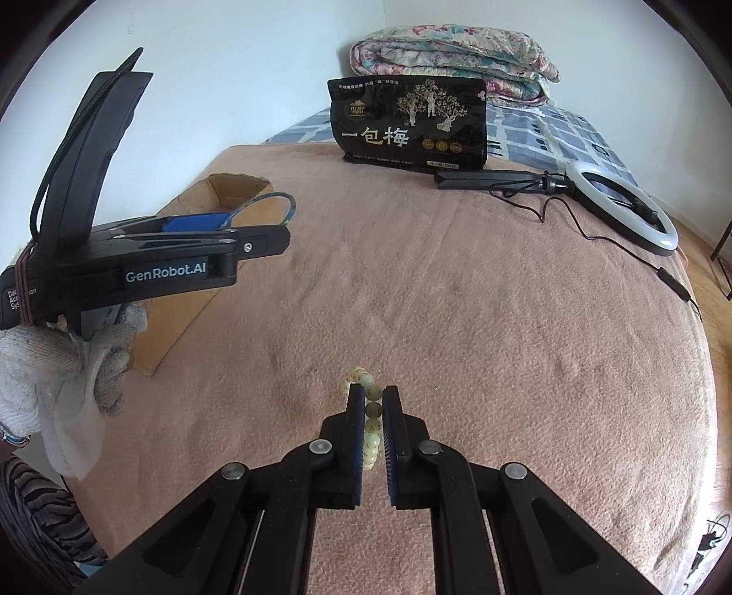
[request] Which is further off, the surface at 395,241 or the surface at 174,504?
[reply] The surface at 395,241.
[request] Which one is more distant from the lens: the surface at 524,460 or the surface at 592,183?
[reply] The surface at 592,183.
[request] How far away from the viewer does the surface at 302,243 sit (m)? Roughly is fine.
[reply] 0.31 m.
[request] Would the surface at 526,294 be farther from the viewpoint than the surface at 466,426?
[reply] Yes.
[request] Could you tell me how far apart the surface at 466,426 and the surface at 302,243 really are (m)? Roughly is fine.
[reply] 0.25 m.
